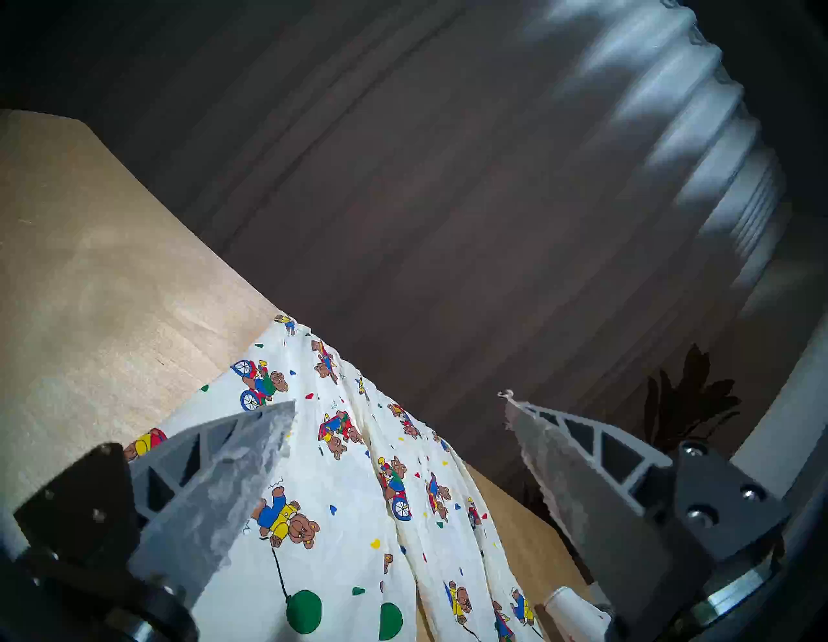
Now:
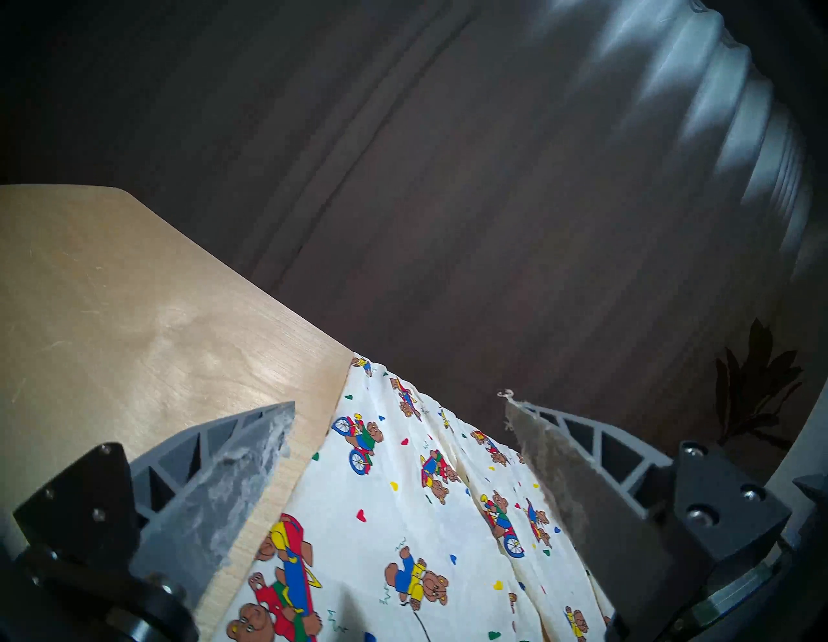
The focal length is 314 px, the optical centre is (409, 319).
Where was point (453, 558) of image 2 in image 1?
[333, 509]
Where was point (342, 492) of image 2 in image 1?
hidden
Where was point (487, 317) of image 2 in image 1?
[434, 306]
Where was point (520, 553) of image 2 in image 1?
[407, 517]
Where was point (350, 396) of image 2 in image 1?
[260, 345]
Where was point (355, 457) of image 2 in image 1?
[248, 397]
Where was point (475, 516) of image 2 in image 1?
[369, 477]
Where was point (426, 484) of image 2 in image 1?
[322, 438]
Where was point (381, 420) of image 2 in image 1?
[291, 374]
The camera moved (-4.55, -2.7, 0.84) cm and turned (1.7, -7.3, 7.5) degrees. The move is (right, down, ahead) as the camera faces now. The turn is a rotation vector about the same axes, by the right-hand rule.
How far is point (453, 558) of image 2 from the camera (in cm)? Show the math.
Match in image 1: (333, 509)
Lens distortion: too large to triangulate
Estimated depth: about 23.0 cm
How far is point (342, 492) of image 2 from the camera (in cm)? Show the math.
Match in image 1: hidden, so can't triangulate
Estimated depth: about 21.6 cm
